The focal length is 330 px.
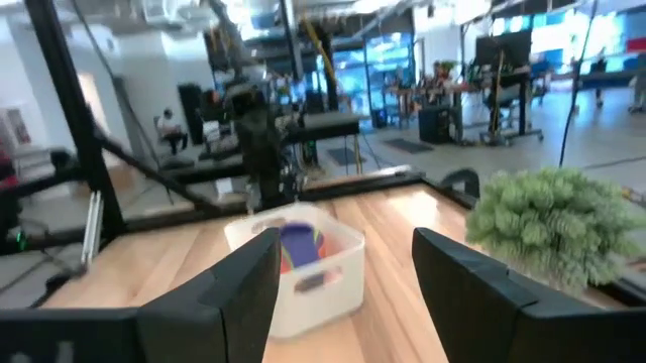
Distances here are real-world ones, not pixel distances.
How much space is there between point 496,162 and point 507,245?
3.51m

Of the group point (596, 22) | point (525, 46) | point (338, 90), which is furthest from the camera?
point (596, 22)

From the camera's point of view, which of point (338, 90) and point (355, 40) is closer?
point (338, 90)

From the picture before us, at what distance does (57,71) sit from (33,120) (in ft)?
13.55

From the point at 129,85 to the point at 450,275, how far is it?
207.89 inches

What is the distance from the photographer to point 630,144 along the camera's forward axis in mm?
3350

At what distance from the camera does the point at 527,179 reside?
34.2 centimetres

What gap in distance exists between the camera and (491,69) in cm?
407.0

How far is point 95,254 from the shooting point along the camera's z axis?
0.65 meters

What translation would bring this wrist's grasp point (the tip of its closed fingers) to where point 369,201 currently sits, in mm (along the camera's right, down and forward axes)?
(99, 21, 630)

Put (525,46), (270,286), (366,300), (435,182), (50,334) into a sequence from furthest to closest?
1. (525,46)
2. (435,182)
3. (366,300)
4. (270,286)
5. (50,334)

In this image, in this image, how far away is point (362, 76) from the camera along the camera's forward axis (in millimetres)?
5022

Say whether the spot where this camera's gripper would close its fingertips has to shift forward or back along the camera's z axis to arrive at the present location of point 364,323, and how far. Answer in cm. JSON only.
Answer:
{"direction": "forward", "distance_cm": 25.5}

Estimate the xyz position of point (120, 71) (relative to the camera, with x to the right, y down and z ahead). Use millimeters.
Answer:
(-2723, -1526, 4384)

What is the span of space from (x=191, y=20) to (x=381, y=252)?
4895mm

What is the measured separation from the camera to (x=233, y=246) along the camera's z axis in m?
0.49

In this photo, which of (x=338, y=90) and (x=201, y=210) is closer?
(x=201, y=210)

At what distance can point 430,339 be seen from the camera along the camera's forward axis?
32.8 cm

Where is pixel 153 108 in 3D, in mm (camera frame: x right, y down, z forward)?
(-2350, -1056, 4550)

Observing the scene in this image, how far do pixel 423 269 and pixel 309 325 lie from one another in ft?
0.98

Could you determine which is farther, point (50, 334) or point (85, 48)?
point (85, 48)

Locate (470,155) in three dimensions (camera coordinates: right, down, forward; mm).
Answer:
(1750, -327, 3817)

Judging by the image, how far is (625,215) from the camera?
298 mm

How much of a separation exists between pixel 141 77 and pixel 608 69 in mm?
6556

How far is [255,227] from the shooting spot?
512mm

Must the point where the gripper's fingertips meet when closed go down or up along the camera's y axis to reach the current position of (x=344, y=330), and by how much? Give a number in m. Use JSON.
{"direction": "down", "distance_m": 0.143}

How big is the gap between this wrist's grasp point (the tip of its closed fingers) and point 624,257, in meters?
0.34
